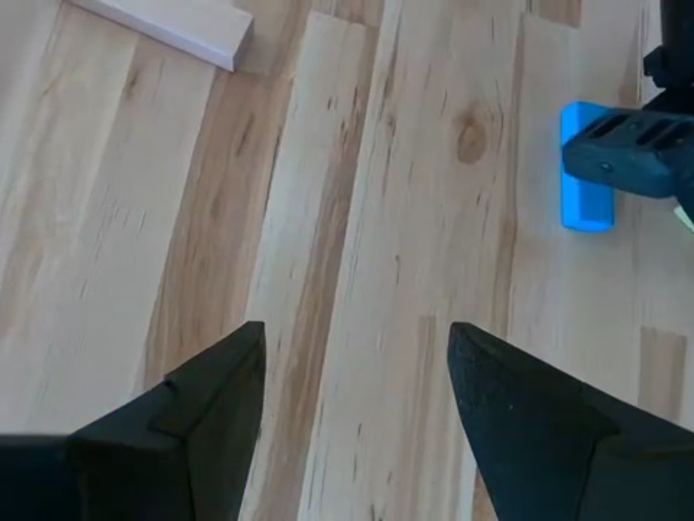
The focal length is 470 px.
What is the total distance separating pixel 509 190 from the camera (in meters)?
0.283

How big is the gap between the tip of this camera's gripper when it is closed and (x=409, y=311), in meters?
0.148

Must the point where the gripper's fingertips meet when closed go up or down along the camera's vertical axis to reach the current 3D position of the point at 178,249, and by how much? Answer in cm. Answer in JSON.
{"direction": "up", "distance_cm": 2.6}

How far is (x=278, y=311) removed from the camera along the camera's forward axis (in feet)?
0.785

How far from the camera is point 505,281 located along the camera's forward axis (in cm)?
27.0

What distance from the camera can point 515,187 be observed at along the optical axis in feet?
0.932

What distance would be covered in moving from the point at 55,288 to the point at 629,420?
0.236 meters

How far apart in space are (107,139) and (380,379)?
18.9 centimetres

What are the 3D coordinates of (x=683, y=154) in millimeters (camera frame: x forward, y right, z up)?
(221, 154, 49)

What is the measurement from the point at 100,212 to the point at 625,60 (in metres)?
0.342

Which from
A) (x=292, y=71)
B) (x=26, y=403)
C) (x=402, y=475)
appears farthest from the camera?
(x=292, y=71)

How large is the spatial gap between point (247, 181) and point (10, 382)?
0.487ft

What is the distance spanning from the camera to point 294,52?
27.1 cm

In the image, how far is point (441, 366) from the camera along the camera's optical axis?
252mm

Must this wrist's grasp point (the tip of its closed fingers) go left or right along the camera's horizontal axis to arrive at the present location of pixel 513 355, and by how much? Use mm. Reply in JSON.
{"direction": "right", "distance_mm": 27}

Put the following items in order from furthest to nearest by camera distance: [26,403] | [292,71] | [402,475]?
[292,71]
[402,475]
[26,403]

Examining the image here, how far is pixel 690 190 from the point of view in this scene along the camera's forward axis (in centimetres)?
23.7

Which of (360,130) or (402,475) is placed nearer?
(402,475)

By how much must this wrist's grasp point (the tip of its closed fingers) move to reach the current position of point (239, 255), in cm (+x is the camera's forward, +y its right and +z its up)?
(13.1, -6.1, 2.3)

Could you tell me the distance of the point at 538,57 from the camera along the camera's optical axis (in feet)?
1.008

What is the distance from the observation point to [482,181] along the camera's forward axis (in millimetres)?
280

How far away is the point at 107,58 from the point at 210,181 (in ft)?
0.290

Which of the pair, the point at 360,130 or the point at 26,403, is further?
the point at 360,130

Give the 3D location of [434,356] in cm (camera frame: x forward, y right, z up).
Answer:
(25.2, 4.6, -5.1)

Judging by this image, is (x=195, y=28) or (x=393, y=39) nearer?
(x=195, y=28)

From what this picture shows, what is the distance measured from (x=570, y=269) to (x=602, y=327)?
38 millimetres

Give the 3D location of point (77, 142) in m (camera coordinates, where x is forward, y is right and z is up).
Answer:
(0.234, -0.139, 0.061)
